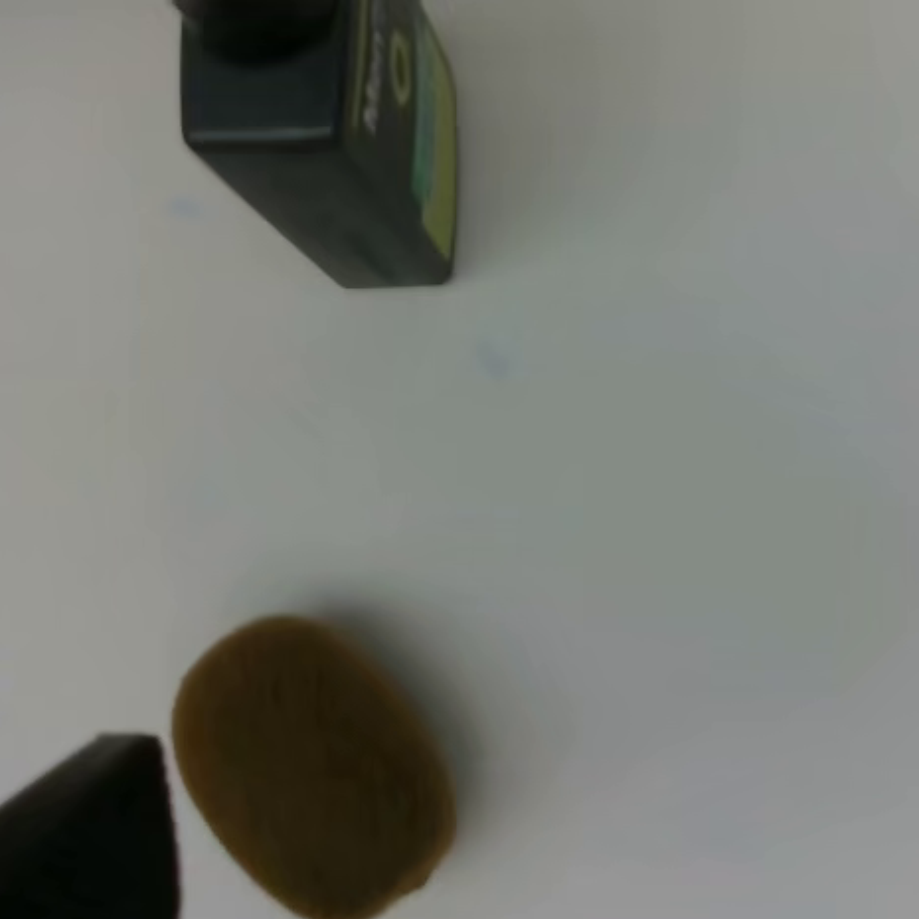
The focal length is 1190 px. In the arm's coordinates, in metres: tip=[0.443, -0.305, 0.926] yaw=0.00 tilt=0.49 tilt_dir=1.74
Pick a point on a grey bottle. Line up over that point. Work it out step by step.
Grey bottle: at (329, 139)
Where the gripper would land: (661, 660)
Error right in the image ~ -0.061 m
Error up in the image ~ 0.109 m
Image right, in the arm's axes = (cos(yaw), sin(yaw)) = (cos(0.00), sin(0.00)) = (1.000, 0.000)
Image up, in the arm's axes = (-sin(yaw), cos(yaw)) = (0.000, 1.000)
Move = error right * image right + error up * image up = -0.061 * (1.000, 0.000) + 0.109 * (0.000, 1.000) = (-0.061, 0.109) m
Target = tip + move = (0.443, -0.305) + (-0.061, 0.109) = (0.382, -0.196) m
Distance to move = sqrt((-0.061)**2 + 0.109**2) = 0.125 m
Lined up before moving (within 0.02 m)? 0.125 >= 0.02, so no
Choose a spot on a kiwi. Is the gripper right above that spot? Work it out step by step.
Kiwi: at (317, 773)
Where the gripper would land: (661, 660)
Error right in the image ~ -0.085 m
Error up in the image ~ -0.024 m
Image right, in the arm's axes = (cos(yaw), sin(yaw)) = (cos(0.00), sin(0.00)) = (1.000, 0.000)
Image up, in the arm's axes = (-sin(yaw), cos(yaw)) = (0.000, 1.000)
Move = error right * image right + error up * image up = -0.085 * (1.000, 0.000) + (-0.024) * (0.000, 1.000) = (-0.085, -0.024) m
Target = tip + move = (0.443, -0.305) + (-0.085, -0.024) = (0.358, -0.329) m
Distance to move = sqrt((-0.085)**2 + (-0.024)**2) = 0.088 m
Lined up (within 0.02 m)? 0.088 >= 0.02, so no
